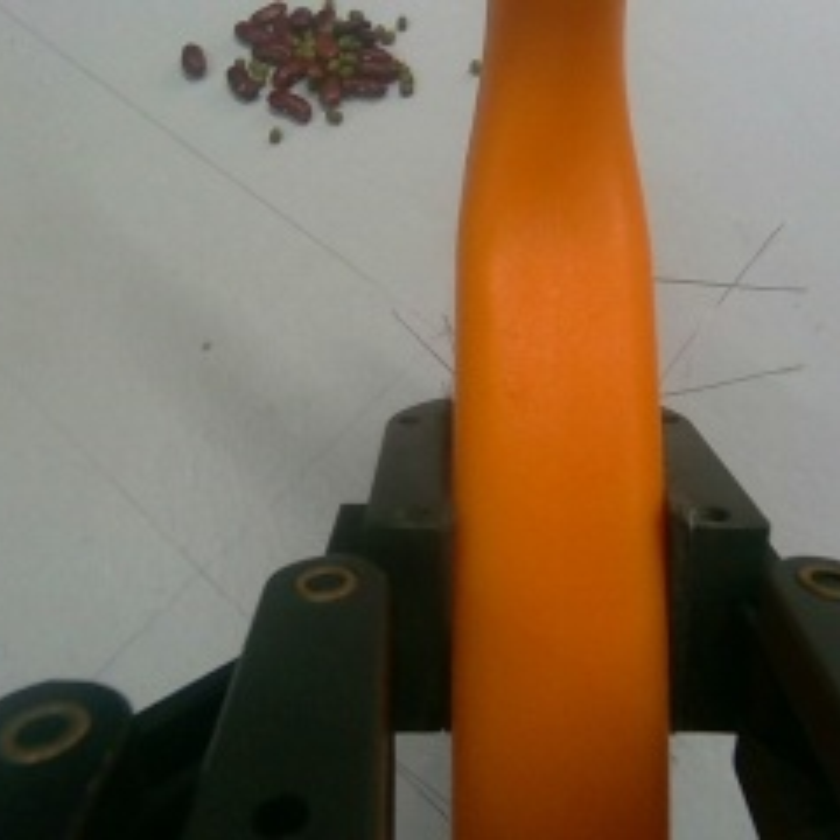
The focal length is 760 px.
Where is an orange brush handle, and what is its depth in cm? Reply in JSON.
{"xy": [561, 586], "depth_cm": 7.8}
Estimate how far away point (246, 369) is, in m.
0.219
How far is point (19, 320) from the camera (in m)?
0.229
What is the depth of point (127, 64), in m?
0.272
